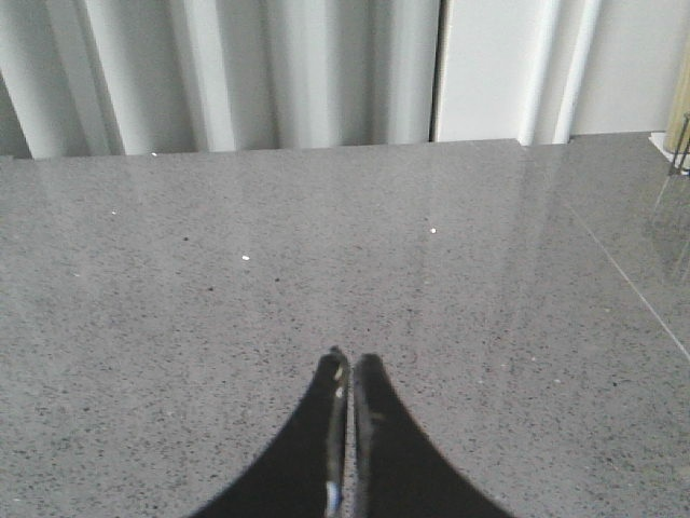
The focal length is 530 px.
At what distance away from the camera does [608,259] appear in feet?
1.667

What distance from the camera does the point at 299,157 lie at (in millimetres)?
708

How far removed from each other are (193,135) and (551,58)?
48.5 cm

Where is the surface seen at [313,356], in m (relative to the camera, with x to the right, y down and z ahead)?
(-0.028, 0.085, 0.412)

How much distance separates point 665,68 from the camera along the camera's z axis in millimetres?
696

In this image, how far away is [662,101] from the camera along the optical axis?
724 mm

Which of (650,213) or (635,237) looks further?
(650,213)

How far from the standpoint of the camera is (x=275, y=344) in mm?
423

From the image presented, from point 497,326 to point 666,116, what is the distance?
0.503 meters

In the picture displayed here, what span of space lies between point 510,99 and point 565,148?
98 mm

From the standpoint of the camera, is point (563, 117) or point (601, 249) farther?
point (563, 117)

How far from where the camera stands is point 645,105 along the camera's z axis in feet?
2.372

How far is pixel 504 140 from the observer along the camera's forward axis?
0.733 metres

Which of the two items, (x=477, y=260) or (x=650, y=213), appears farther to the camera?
(x=650, y=213)

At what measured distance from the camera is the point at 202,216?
587mm

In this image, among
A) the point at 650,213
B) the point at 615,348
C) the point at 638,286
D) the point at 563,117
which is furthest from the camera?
the point at 563,117

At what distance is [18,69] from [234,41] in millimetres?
275

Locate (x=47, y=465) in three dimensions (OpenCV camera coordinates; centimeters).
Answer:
(-19.2, 13.9, 34.0)

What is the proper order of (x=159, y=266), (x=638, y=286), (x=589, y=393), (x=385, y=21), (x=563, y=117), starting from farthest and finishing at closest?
(x=563, y=117)
(x=385, y=21)
(x=159, y=266)
(x=638, y=286)
(x=589, y=393)

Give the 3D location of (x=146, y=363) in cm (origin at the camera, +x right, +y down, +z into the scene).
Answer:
(-15.7, 8.9, 41.1)

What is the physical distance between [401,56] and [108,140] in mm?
419

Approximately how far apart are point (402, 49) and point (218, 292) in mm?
393

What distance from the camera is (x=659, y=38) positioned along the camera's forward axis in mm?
671
